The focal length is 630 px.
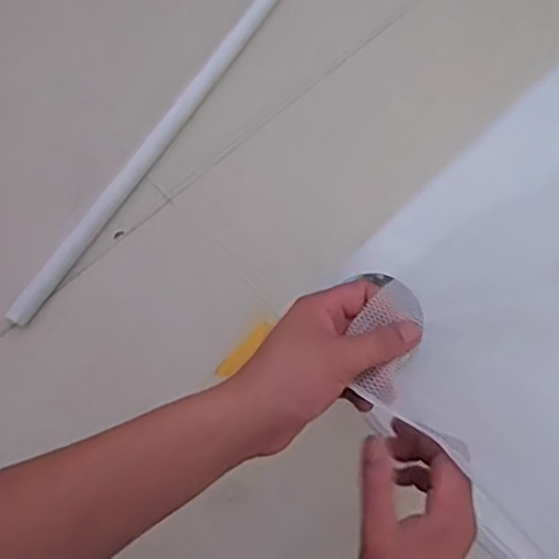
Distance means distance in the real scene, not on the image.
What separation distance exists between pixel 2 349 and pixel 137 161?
0.788 ft

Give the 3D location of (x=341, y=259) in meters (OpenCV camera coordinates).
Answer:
(0.073, -0.026, 0.720)

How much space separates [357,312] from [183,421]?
5.50 inches

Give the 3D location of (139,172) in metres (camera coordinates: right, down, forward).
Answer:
(-0.161, -0.129, 0.753)

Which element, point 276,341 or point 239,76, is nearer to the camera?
point 276,341

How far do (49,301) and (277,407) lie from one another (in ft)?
1.300

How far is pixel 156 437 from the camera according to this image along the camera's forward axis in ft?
1.355

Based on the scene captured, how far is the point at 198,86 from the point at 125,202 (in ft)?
0.558

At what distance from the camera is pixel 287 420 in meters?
0.428

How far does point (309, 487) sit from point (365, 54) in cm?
51.9

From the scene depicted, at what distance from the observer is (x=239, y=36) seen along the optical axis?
79.5cm

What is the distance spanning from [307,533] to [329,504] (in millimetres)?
33

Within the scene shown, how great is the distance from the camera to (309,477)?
0.684 metres

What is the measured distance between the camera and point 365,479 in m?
0.465

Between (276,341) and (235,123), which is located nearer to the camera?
(276,341)

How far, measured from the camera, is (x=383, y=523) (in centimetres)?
46.0

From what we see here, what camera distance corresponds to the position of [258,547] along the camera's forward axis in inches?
26.08

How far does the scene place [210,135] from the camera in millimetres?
771

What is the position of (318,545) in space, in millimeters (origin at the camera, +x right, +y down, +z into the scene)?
(44, 256, 681)

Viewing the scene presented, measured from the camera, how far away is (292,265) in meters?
0.722
